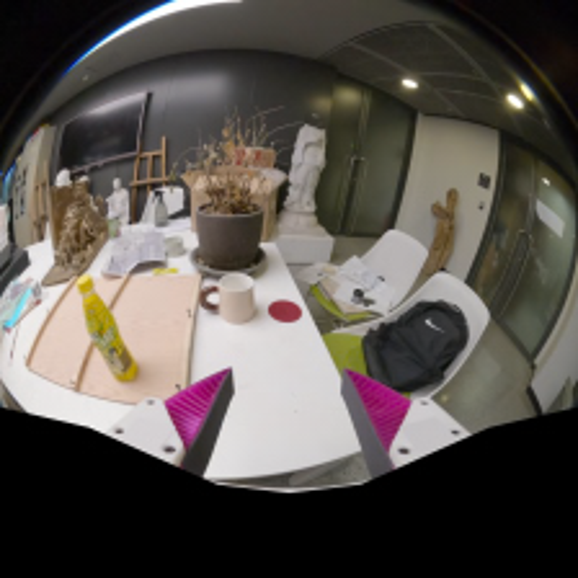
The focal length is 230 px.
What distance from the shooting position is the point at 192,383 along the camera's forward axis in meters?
0.384

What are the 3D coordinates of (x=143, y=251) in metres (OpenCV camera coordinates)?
(-0.593, -0.149, 0.768)

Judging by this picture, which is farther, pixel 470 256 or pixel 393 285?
pixel 470 256

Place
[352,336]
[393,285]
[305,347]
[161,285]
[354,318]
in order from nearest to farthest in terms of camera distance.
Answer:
[305,347], [161,285], [352,336], [354,318], [393,285]

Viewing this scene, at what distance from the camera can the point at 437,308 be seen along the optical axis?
821mm

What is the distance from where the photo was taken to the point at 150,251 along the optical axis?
768 mm

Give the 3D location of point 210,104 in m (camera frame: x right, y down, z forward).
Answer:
(-0.900, -2.092, 1.778)

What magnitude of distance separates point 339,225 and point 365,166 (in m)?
1.080

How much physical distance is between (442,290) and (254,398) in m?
0.921

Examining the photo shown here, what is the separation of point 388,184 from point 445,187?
1.021 m

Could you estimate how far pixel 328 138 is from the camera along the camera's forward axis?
2628 mm

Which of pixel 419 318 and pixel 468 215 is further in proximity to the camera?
pixel 468 215

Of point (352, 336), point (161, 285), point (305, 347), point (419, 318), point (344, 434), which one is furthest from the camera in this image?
point (352, 336)

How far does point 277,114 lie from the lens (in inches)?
82.07

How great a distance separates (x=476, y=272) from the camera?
2384mm

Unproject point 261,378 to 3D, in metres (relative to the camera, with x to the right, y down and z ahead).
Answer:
(-0.055, 0.180, 0.425)

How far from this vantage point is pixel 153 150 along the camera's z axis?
1.876 m

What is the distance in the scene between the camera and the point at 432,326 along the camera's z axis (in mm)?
756

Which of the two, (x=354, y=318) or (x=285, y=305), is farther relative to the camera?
(x=354, y=318)

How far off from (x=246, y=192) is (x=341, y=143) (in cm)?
287.6

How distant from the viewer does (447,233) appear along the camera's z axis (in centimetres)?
256.4

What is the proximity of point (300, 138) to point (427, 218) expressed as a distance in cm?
247.7

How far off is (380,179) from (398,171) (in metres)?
0.446
